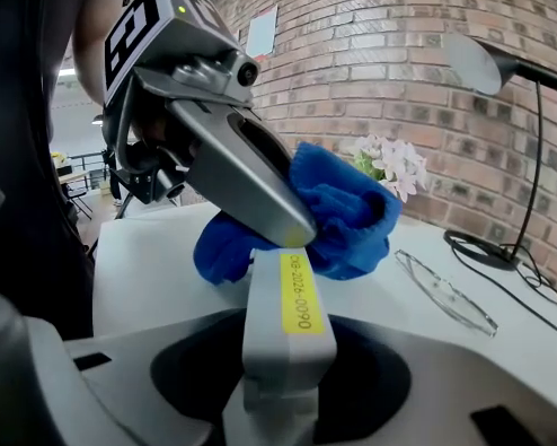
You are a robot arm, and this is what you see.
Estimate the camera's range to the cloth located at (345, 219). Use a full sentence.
The cloth located at (345, 219) lies at roughly 9.7 centimetres from the camera.

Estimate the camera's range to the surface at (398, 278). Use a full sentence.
The surface at (398, 278) lies at roughly 16.6 centimetres from the camera.

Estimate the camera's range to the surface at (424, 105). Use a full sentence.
The surface at (424, 105) lies at roughly 31.0 centimetres from the camera.

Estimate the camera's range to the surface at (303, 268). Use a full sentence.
The surface at (303, 268) lies at roughly 8.2 centimetres from the camera.

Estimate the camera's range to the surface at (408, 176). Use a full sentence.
The surface at (408, 176) lies at roughly 29.6 centimetres from the camera.

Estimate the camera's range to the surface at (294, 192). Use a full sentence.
The surface at (294, 192) lies at roughly 10.6 centimetres from the camera.

